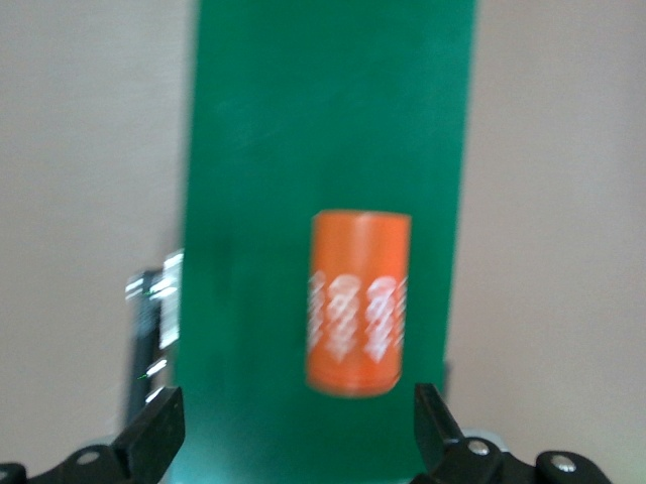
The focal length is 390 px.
Input: Which of the spot at pixel (24, 428) and the spot at pixel (349, 254) is at the greater distance from the camera?
(A) the spot at pixel (349, 254) (B) the spot at pixel (24, 428)
Output: B
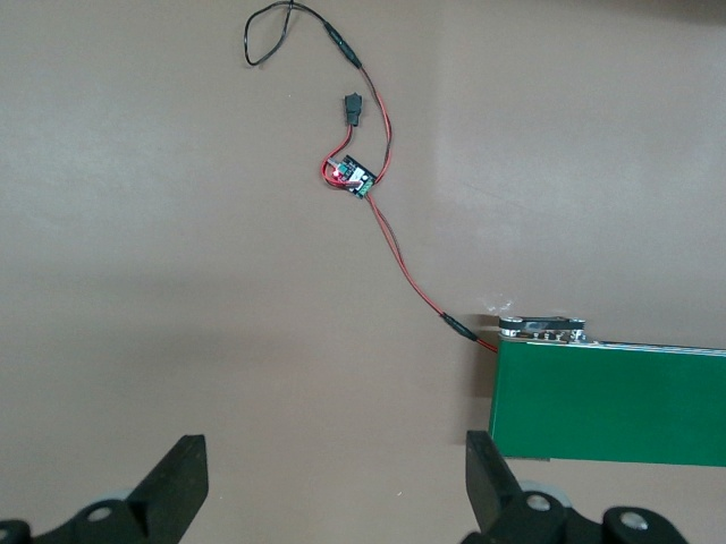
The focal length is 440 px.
Input: Which of the spot at pixel (228, 266) and the spot at pixel (202, 473) is at the greater distance from the camera?
(A) the spot at pixel (202, 473) (B) the spot at pixel (228, 266)
Output: B
